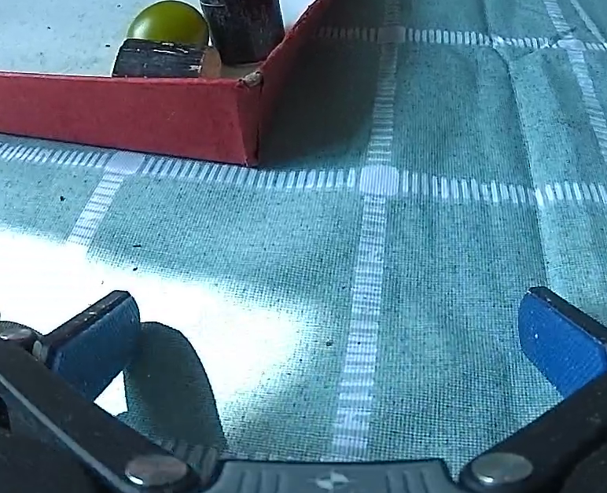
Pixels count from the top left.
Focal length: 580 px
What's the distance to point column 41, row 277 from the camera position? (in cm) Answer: Estimated at 17.0cm.
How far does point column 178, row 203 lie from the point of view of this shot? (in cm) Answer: About 18.9cm from the camera.
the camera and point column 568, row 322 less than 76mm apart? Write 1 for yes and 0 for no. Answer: 0
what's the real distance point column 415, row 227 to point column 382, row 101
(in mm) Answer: Just about 68mm.
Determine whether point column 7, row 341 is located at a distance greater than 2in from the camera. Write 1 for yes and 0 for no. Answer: 1
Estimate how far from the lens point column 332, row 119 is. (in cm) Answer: Around 21.8cm.
